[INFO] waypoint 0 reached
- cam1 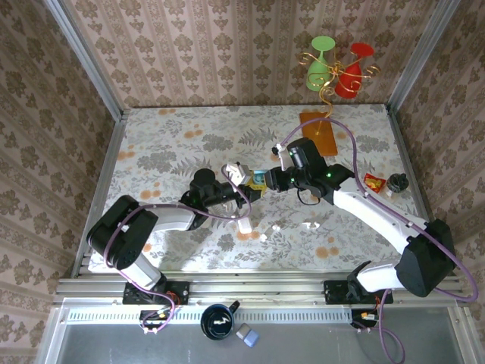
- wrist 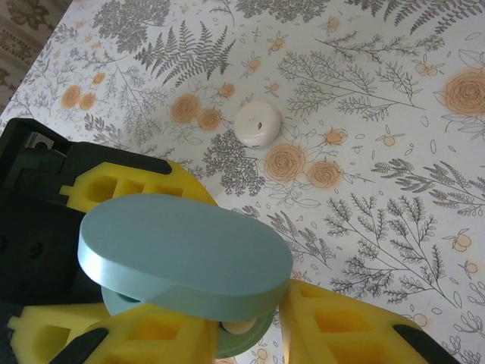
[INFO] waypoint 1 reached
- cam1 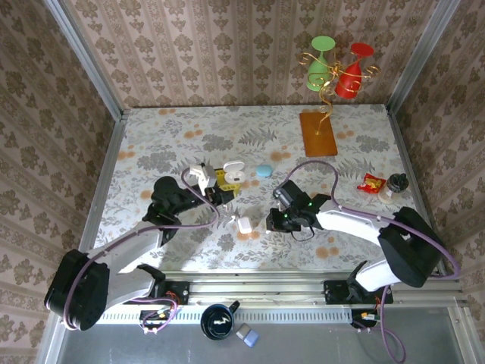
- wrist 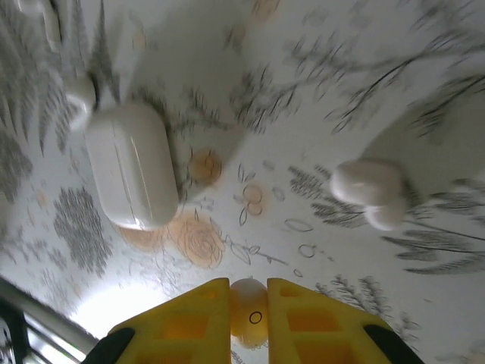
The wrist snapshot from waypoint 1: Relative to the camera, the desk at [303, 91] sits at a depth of 4 inches.
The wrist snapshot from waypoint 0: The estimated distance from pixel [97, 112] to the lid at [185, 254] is 16 inches.
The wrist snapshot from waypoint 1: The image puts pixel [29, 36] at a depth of 7 inches.
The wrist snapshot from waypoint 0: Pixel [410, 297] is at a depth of 9 inches.
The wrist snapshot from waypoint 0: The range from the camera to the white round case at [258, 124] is 12 inches.
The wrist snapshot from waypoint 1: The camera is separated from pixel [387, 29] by 4 inches.
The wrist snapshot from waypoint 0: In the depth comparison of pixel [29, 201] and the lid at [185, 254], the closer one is the lid at [185, 254].
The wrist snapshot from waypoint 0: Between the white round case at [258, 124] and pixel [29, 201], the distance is 9 inches.
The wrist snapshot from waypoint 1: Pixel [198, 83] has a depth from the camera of 5 inches.
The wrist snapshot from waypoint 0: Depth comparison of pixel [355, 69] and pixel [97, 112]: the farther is pixel [97, 112].
